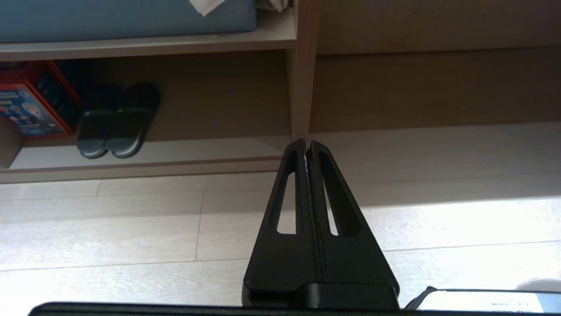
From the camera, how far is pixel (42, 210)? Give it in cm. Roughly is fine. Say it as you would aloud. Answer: Seventy-eight centimetres.
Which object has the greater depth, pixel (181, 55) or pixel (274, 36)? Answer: Pixel (181, 55).
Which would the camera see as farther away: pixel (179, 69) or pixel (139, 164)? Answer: Pixel (179, 69).
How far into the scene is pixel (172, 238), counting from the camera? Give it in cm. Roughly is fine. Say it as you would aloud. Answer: Seventy-four centimetres.
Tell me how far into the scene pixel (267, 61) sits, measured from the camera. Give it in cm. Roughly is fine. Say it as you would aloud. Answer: Ninety-nine centimetres.
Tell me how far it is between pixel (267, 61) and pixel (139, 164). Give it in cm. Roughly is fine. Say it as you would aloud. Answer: Fifty-four centimetres.
